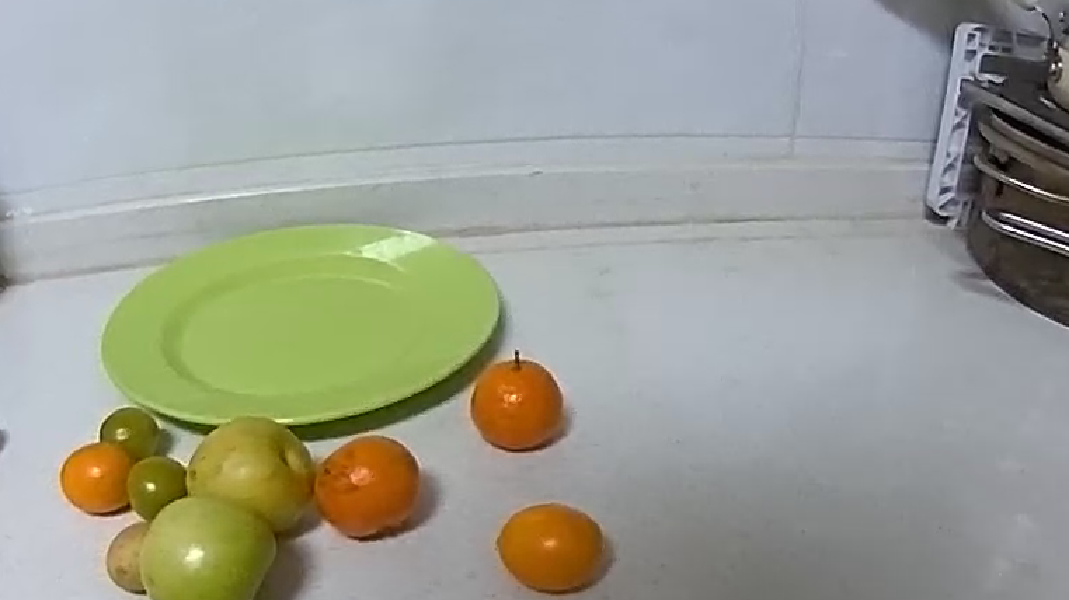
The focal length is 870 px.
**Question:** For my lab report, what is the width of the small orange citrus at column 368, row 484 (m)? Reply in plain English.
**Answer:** That'd be about 0.042 m.

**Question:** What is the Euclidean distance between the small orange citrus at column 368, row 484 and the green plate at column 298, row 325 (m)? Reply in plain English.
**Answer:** Around 0.184 m.

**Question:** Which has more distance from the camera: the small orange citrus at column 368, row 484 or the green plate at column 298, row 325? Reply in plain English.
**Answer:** It's the green plate.

